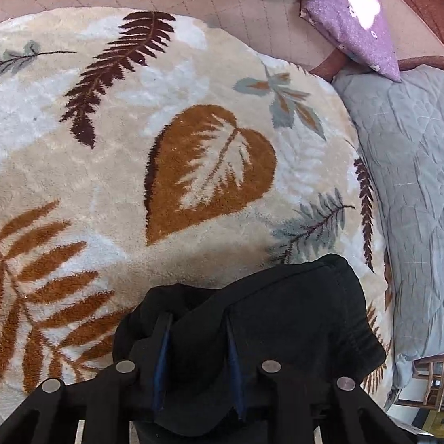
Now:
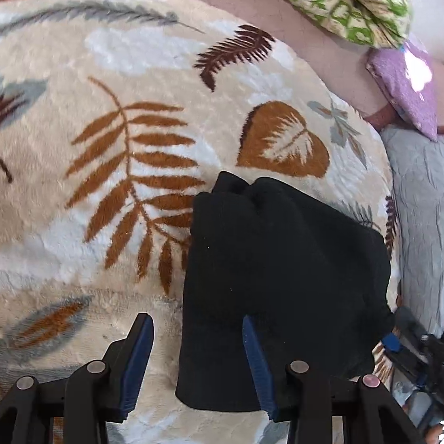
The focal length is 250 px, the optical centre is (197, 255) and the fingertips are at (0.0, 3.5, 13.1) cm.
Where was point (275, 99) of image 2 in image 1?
[187, 106]
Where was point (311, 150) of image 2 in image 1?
[249, 156]
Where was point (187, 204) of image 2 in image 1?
[102, 329]
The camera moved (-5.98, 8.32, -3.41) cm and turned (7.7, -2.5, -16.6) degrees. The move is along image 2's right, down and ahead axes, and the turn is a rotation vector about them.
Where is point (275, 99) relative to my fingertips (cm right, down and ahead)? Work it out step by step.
In image 1: (187, 106)
Lens distortion: too large to triangulate
Depth: about 24.8 cm
Right of the camera: about 9.5 cm
Down from the camera: about -18.8 cm
Offset = (right, down, depth) - fingertips = (9.5, -18.8, 24.8) - (0.0, 3.5, 13.1) = (9.5, -22.3, 11.7) cm
Between the fingers? no
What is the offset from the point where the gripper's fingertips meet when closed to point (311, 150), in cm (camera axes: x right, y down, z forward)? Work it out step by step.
In image 1: (249, 156)
Lens distortion: too large to triangulate
Depth: about 26.3 cm
Right of the camera: about 14.0 cm
Down from the camera: about -12.8 cm
Offset = (right, down, depth) - fingertips = (14.0, -12.8, 26.3) - (0.0, 3.5, 13.1) = (14.0, -16.3, 13.2) cm
Between the fingers? no
